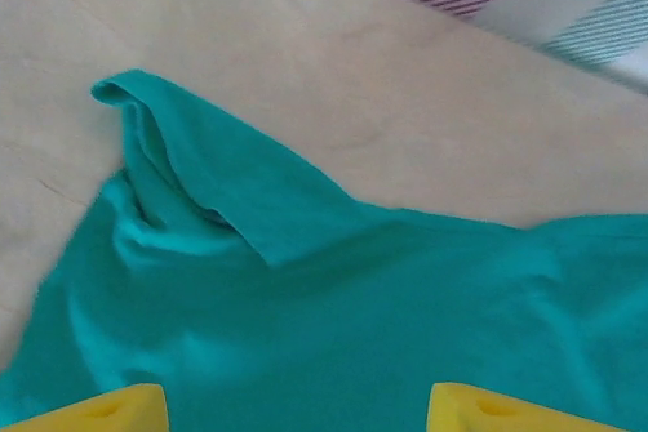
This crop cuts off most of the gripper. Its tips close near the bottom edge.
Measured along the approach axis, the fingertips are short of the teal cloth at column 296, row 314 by 17 cm.
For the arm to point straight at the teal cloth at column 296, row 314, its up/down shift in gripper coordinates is 10 cm down.
